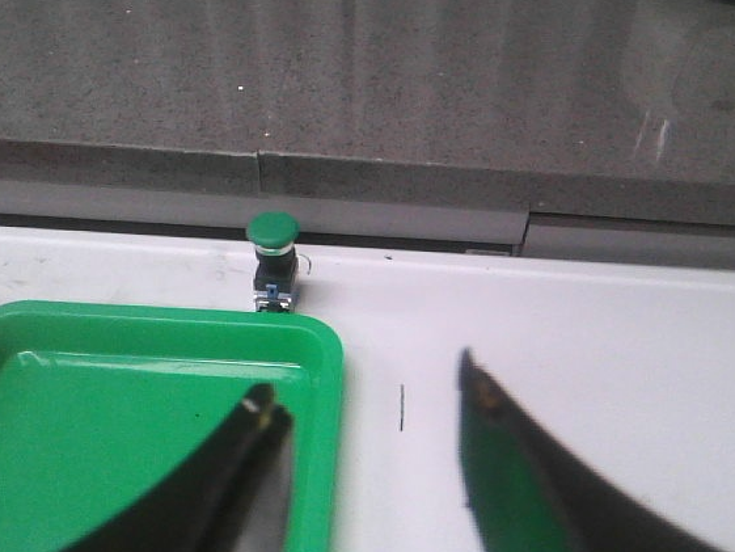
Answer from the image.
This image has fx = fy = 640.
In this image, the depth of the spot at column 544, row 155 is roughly 0.519 m.
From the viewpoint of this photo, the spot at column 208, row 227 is 0.575 m away.
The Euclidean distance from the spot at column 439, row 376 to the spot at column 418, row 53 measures 0.354 m.
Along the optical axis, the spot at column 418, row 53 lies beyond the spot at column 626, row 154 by 0.130 m.
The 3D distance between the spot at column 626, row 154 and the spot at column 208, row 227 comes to 0.360 m.
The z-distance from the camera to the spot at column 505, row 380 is 0.468 m.
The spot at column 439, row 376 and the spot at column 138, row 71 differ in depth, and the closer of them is the spot at column 439, row 376.
